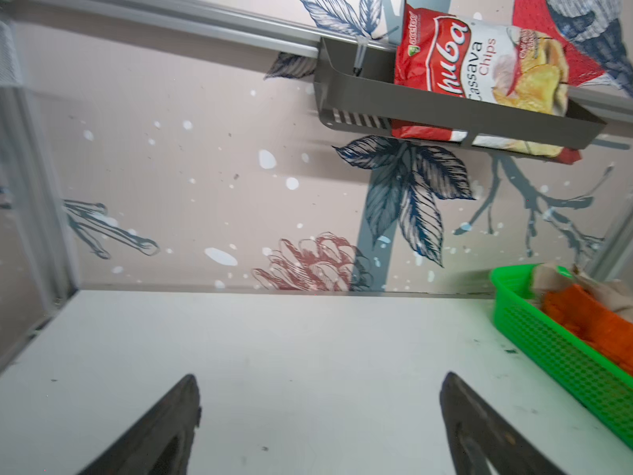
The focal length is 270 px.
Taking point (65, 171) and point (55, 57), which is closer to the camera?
point (55, 57)

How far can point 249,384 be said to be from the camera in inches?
14.57

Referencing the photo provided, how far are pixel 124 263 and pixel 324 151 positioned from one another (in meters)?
0.424

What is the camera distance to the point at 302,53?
1.233ft

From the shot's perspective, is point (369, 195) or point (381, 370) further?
point (369, 195)

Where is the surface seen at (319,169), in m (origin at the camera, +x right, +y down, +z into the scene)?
(0.007, -0.121, 0.501)

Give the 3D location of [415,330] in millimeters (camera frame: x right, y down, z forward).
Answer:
(189, 164, 508)

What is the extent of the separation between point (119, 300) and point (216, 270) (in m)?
0.163

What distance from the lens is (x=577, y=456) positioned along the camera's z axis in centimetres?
35.3

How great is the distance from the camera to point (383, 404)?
373 mm

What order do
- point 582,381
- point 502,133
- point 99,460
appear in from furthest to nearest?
1. point 582,381
2. point 502,133
3. point 99,460

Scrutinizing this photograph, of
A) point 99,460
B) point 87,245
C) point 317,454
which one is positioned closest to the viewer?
point 99,460

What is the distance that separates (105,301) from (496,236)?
31.91 inches

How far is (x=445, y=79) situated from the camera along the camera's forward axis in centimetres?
34.4

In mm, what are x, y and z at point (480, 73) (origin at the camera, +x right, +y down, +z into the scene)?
(222, -208, 355)

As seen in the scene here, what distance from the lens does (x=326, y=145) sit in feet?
1.593

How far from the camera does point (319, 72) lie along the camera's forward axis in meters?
0.363

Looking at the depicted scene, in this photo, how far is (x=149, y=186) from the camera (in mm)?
461

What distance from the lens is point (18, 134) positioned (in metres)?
0.379

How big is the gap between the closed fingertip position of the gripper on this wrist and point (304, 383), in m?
0.323

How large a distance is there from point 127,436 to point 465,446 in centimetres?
9.4

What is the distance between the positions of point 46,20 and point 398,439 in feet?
2.220

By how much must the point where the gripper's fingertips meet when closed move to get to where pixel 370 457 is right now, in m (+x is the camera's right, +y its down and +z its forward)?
(0.064, 0.191, 0.221)

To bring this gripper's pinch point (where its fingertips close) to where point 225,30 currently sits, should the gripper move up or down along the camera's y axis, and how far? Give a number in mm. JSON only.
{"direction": "up", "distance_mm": 314}

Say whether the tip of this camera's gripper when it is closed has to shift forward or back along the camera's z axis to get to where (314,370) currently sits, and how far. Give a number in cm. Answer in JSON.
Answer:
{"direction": "forward", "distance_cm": 30.8}

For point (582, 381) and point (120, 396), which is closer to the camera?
point (120, 396)

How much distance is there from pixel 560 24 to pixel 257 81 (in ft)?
1.753
